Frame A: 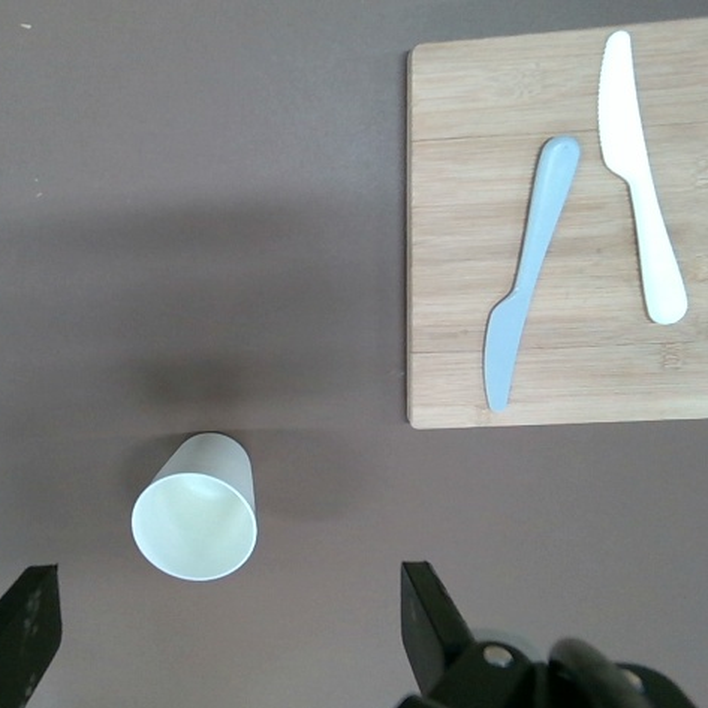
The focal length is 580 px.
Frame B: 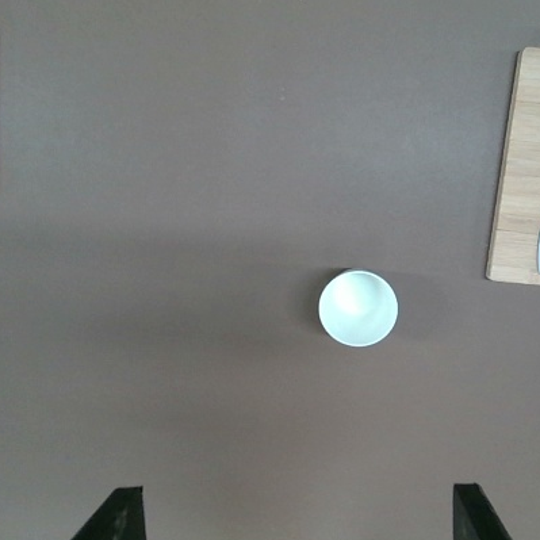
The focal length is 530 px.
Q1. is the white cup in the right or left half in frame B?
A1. right

